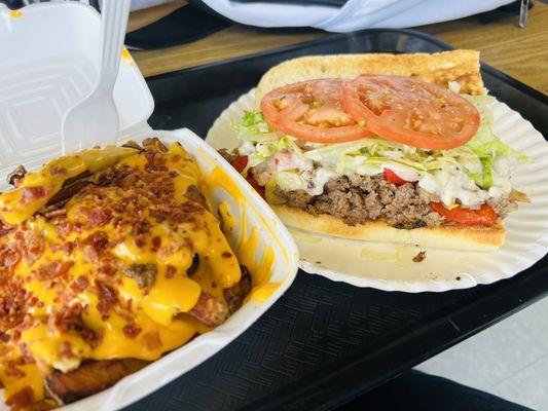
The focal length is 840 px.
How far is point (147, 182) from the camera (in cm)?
37.1
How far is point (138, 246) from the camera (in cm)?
34.0
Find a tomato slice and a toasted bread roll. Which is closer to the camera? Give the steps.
Tomato slice: at (411, 111), depth ≈ 45.8 cm
Toasted bread roll: at (380, 65), depth ≈ 53.1 cm
Compare the depths: 45.8 < 53.1
Closer: tomato slice
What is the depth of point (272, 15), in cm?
64.7
